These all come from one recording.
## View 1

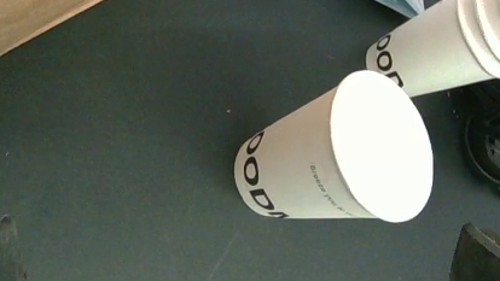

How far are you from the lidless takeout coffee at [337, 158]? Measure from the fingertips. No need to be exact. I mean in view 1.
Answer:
160 millimetres
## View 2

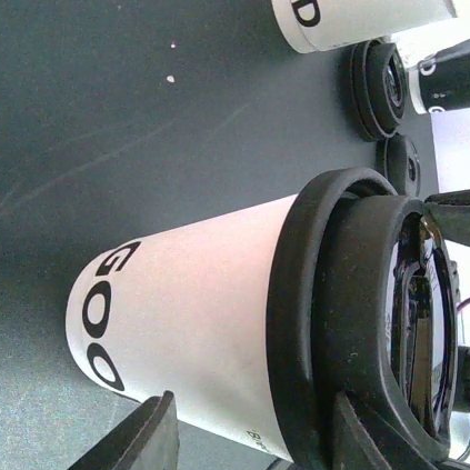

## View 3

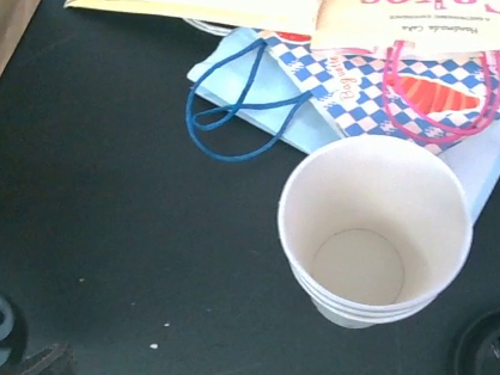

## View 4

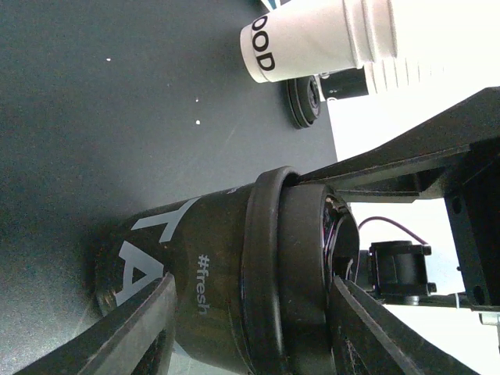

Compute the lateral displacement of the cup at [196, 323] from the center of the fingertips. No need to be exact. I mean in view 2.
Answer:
15 millimetres left
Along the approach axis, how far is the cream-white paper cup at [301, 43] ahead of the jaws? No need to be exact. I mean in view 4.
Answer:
245 millimetres
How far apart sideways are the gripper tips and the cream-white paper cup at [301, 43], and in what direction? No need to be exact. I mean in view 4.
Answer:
43 millimetres right
